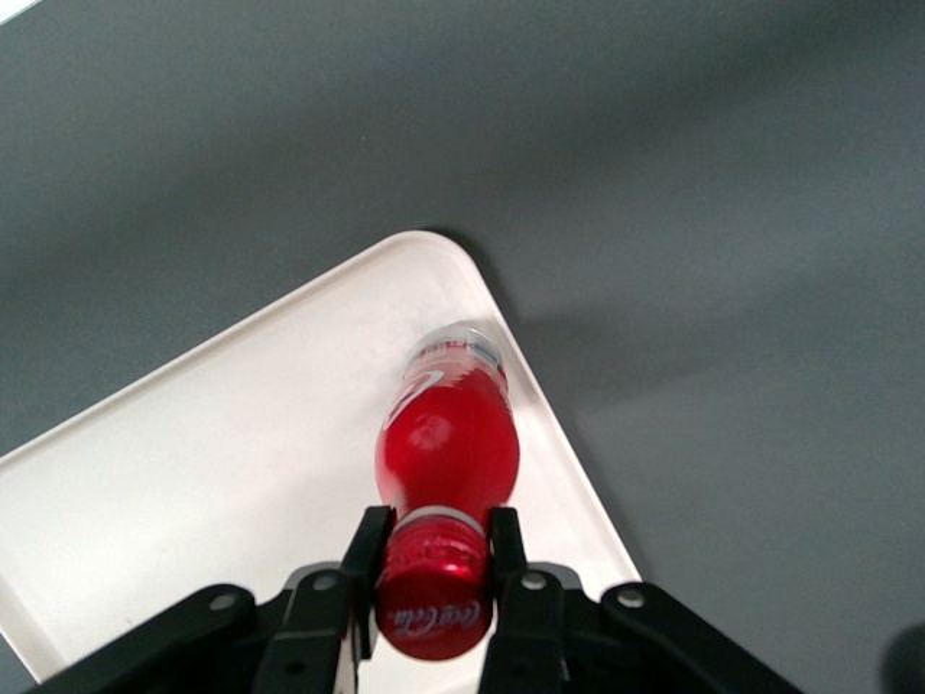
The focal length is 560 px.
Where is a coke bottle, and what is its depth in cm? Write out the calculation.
Location: (444, 441)
Edge pixels: (376, 480), (505, 504)
Apparent span = √((505 - 376)² + (504 - 480)²) = 131 px
Actual span ≈ 4.0 cm
Distance = focal length × actual span / apparent span = 560 × 4.0 / 131 = 17.1 cm
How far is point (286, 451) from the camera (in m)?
0.320
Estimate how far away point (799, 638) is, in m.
0.331
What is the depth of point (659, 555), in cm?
32.5
